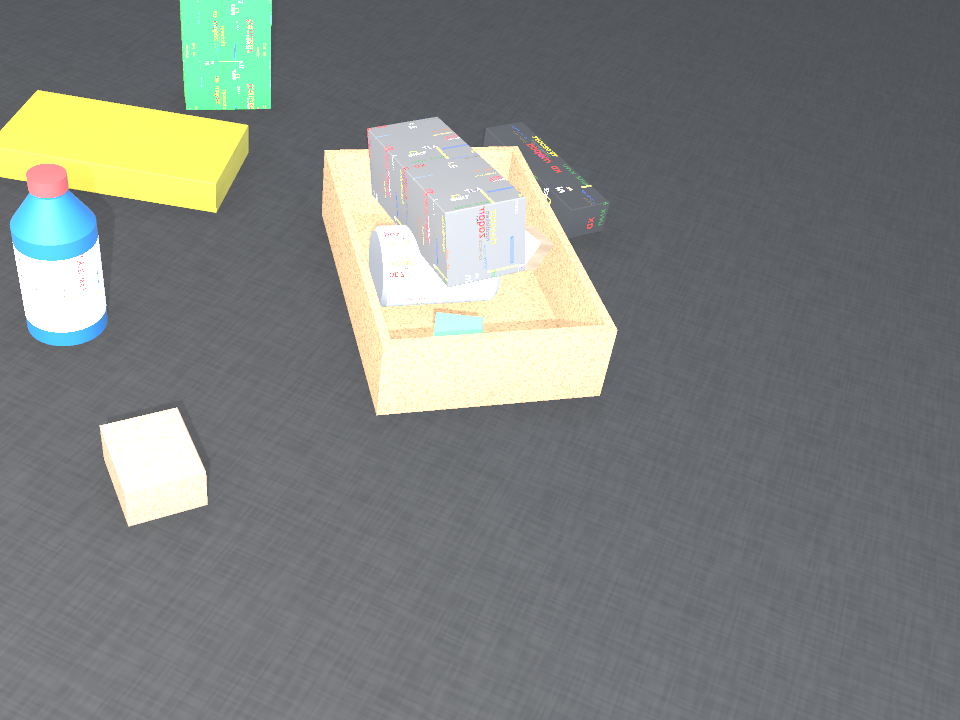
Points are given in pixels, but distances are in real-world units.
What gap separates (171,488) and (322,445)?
13.4 cm

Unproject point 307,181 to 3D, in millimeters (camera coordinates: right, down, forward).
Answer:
(-184, -190, 1174)

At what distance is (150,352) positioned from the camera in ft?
3.082

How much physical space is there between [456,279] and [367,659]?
33.4 centimetres

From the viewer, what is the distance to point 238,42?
1.217m

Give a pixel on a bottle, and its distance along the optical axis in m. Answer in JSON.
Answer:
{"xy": [58, 261], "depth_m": 0.876}

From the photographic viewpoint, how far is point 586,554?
32.74 inches

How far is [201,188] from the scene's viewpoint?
109.1cm

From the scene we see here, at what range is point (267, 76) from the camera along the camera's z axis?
1.253 m

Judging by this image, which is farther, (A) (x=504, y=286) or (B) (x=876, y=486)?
(A) (x=504, y=286)

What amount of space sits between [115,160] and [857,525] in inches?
30.41

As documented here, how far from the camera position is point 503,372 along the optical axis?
92.2 cm

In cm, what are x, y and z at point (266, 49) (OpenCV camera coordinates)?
(-23.9, -34.7, 123.1)

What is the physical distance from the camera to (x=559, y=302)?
103.0 cm

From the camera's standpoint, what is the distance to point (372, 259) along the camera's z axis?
1.020m

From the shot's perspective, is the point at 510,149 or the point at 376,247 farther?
the point at 510,149

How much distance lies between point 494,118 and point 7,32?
1.975 feet

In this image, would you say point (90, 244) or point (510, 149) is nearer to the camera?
point (90, 244)
